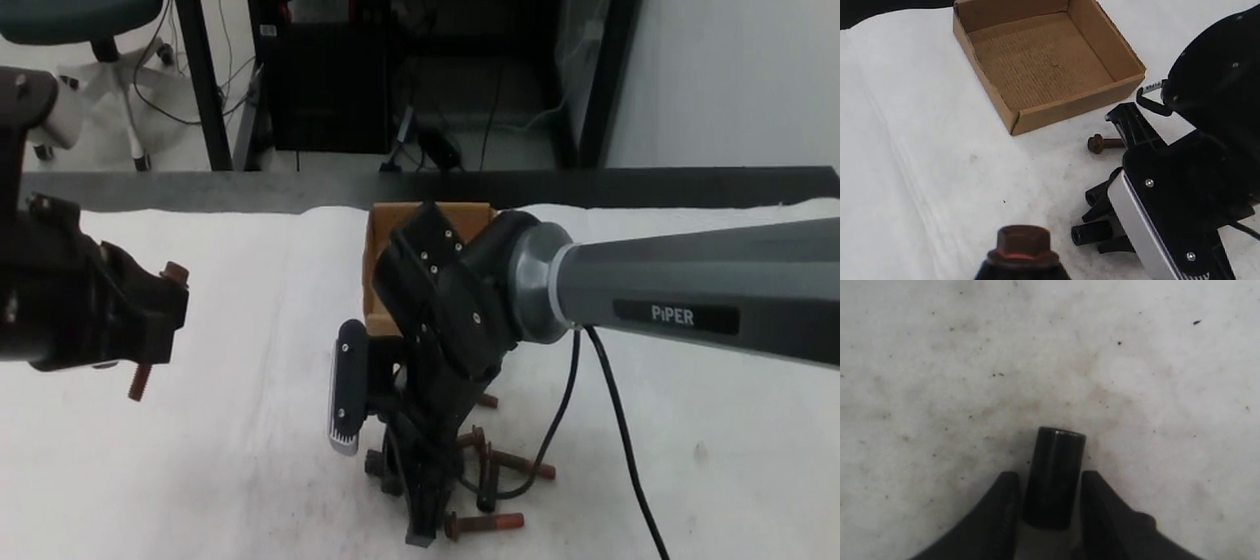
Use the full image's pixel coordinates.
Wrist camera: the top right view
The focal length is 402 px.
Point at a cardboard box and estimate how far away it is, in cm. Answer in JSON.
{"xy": [1074, 104], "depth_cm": 39.9}
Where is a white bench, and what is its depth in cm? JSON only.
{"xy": [849, 161], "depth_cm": 36.0}
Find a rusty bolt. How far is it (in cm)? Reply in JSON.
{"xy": [1027, 242], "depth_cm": 10.8}
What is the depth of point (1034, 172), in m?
0.388
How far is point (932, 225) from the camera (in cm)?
34.6
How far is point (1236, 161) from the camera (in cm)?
21.7
